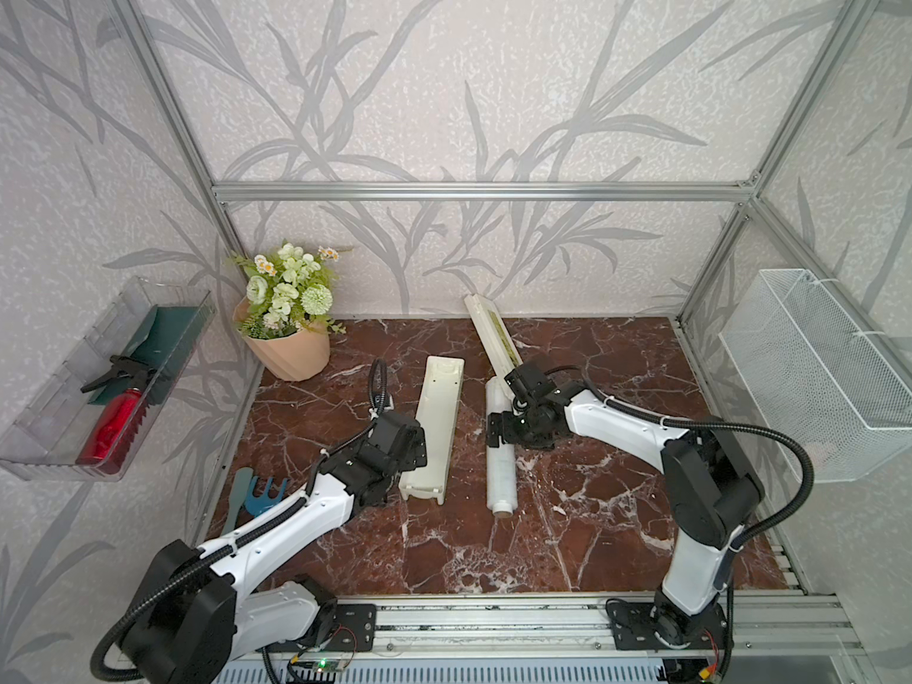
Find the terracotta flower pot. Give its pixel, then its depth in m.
(298, 356), 0.980 m
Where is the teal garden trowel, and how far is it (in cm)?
(244, 478), 91.6 cm
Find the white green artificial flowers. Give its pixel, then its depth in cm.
(290, 291), 88.5 cm
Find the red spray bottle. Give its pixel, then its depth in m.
(120, 416), 0.612 m
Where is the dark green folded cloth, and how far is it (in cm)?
(142, 368), 67.4 cm
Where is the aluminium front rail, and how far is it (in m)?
(789, 626), 0.770 m
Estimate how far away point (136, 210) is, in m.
0.768
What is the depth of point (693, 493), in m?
0.485
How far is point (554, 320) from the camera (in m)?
1.240
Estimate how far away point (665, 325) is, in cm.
122.0
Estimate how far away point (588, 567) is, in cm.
82.1
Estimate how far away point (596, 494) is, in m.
0.908
